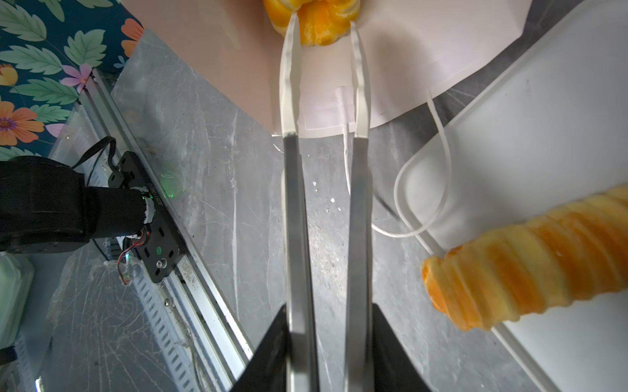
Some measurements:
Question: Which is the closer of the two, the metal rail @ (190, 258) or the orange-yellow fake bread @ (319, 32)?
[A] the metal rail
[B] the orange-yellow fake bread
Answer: B

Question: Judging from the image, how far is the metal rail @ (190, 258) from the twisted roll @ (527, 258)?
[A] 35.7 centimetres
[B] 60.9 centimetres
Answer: A

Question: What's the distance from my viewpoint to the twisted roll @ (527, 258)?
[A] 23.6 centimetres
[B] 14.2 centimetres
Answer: B

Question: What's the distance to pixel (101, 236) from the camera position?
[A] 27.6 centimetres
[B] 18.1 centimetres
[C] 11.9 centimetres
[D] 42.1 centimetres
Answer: A

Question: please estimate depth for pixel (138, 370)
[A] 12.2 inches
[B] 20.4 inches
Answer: A

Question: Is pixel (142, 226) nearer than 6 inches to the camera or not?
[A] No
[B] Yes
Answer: A

